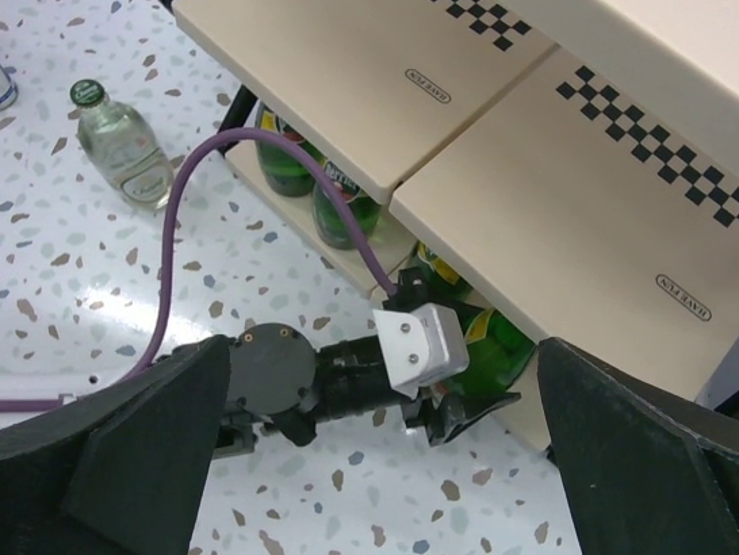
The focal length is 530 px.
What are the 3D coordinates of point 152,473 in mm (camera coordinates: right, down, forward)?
(-42, 37, 102)

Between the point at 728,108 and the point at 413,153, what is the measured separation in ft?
0.778

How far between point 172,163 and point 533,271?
0.455 metres

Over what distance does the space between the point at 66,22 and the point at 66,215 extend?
284mm

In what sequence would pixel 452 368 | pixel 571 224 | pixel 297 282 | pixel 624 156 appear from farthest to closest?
pixel 297 282 → pixel 624 156 → pixel 571 224 → pixel 452 368

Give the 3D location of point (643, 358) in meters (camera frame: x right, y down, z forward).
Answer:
(0.171, 0.050, 0.325)

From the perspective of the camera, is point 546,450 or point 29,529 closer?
point 29,529

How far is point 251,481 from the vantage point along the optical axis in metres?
0.506

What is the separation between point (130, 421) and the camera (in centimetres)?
9.4

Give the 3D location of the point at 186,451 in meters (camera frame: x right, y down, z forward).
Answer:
(-0.041, 0.039, 0.119)

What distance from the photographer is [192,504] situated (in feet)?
0.404

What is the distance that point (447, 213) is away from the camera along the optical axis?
1.163ft

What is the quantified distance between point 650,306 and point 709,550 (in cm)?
30.6

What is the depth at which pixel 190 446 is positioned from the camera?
121mm

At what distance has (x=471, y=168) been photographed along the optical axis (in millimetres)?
370

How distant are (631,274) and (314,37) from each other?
28.7 centimetres

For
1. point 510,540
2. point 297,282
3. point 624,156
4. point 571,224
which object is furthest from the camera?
point 297,282

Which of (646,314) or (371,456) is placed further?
(371,456)

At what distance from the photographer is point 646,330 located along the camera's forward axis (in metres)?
0.332

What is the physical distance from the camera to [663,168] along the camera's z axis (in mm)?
382

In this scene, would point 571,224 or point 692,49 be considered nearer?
point 692,49

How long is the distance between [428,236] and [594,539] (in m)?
0.262

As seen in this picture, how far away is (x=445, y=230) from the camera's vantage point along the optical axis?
34.9 centimetres
